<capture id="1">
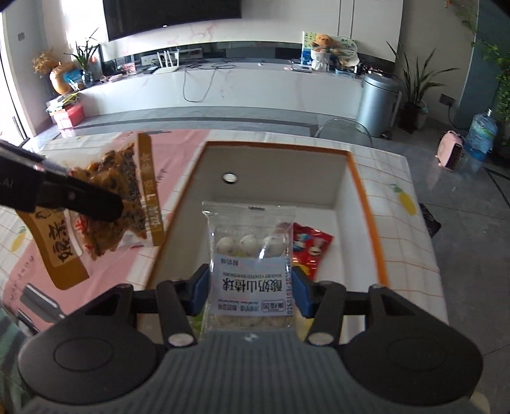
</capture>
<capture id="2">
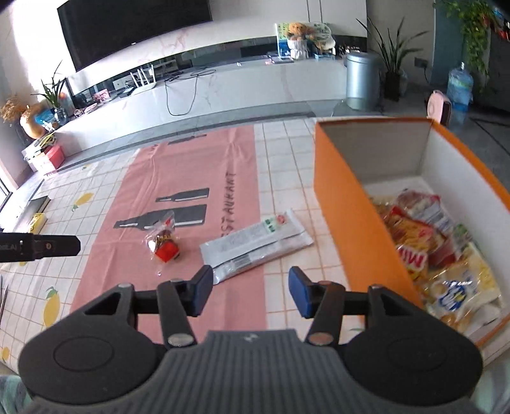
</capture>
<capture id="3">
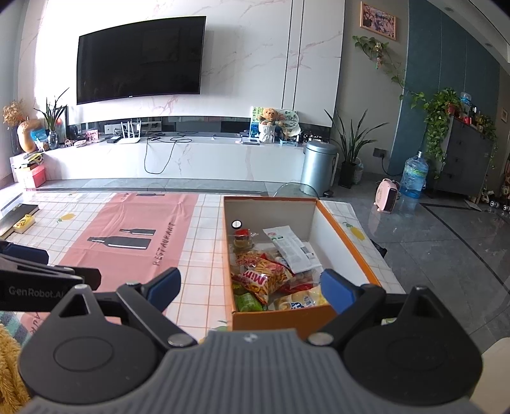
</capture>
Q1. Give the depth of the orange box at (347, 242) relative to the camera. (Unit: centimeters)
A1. 39.6 centimetres.

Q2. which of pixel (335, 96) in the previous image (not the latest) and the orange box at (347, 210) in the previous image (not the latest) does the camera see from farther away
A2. I'd go with pixel (335, 96) in the previous image (not the latest).

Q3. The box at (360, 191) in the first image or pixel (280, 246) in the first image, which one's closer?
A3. pixel (280, 246) in the first image

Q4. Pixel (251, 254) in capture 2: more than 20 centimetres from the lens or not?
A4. yep

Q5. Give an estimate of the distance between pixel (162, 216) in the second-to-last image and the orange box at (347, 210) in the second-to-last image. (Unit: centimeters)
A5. About 28.3 centimetres, straight-line.

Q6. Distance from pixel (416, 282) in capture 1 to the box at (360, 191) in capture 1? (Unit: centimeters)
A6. About 18.6 centimetres.

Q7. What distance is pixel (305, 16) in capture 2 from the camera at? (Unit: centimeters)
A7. About 128.2 centimetres.

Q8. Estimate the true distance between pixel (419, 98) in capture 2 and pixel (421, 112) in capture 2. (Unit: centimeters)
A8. About 37.7 centimetres.

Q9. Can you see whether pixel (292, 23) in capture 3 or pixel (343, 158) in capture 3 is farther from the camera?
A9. Farther: pixel (343, 158) in capture 3

